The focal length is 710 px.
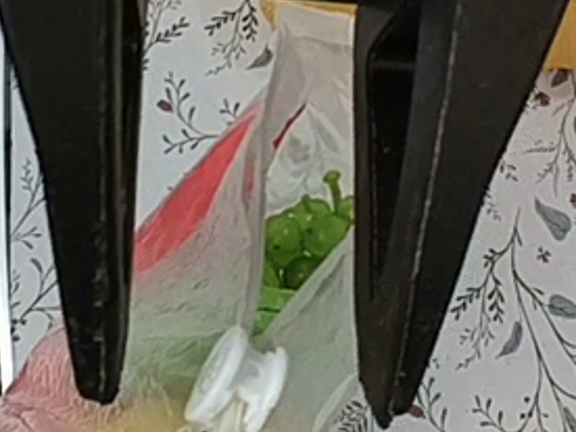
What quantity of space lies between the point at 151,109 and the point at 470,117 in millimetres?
385

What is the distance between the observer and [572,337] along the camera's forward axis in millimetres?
444

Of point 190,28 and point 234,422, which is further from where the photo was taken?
point 190,28

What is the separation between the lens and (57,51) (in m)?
0.08

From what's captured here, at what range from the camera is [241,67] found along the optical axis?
46.6 cm

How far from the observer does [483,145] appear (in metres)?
0.09

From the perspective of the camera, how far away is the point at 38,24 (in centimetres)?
7.5

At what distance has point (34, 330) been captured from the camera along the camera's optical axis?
1.316 ft

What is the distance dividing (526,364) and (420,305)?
377 mm

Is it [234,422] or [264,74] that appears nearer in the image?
[234,422]

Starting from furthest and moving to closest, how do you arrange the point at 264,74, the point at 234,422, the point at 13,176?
the point at 264,74 > the point at 13,176 > the point at 234,422

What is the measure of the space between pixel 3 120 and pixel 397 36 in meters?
0.38

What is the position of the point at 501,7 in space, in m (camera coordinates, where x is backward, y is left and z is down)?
(-0.081, -0.026, -0.024)

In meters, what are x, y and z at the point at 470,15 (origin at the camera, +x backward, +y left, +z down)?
(-0.081, -0.022, -0.023)

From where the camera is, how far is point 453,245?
0.09 m

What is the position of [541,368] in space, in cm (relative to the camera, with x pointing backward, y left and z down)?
(-43.6, -16.3, 10.1)

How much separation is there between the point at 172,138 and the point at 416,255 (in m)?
0.37

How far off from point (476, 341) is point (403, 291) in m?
0.36

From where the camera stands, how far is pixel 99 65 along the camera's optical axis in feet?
0.26

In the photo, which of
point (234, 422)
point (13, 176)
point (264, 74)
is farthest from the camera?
point (264, 74)

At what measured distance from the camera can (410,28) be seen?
0.361 feet

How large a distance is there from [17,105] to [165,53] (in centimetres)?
10.6

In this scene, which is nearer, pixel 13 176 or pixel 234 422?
pixel 234 422
